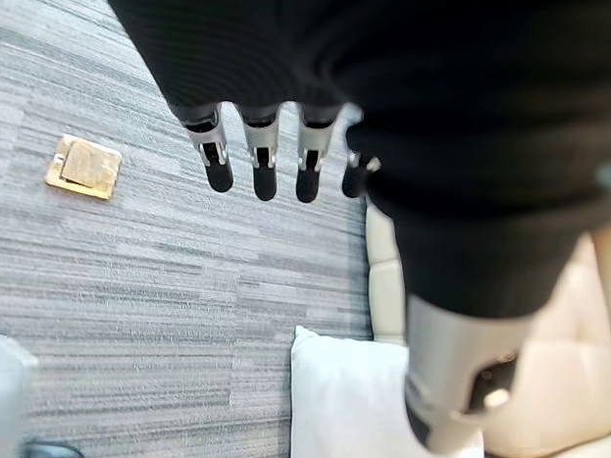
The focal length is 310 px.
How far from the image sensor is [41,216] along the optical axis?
550 millimetres

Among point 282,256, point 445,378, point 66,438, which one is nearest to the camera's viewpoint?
point 445,378

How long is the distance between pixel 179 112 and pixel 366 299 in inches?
33.91

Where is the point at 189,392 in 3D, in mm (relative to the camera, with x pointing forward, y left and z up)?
(601, 230, -327)

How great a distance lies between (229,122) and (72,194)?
0.38m

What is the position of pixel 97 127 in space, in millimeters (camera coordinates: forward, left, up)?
(634, 413, 199)

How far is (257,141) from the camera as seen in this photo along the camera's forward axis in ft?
0.49

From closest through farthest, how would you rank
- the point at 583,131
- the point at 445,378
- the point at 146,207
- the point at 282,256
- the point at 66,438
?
1. the point at 583,131
2. the point at 445,378
3. the point at 66,438
4. the point at 146,207
5. the point at 282,256

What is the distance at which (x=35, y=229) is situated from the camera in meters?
0.54

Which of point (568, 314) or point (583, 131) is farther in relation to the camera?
point (568, 314)

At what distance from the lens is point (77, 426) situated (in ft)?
1.65

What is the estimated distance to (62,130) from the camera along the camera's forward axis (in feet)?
1.97

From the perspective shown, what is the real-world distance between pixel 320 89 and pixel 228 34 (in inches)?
0.88

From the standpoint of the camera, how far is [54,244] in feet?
1.80

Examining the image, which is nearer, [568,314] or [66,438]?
[66,438]

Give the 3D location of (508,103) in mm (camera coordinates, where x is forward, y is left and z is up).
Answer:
(46, -30, 18)

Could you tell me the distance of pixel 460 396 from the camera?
67mm

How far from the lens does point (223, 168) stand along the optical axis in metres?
0.17

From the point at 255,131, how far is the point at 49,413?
626 mm

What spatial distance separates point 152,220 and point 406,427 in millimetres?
631

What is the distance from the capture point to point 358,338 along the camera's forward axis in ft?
2.78

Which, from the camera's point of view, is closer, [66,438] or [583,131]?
[583,131]

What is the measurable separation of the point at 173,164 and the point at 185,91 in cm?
66.9
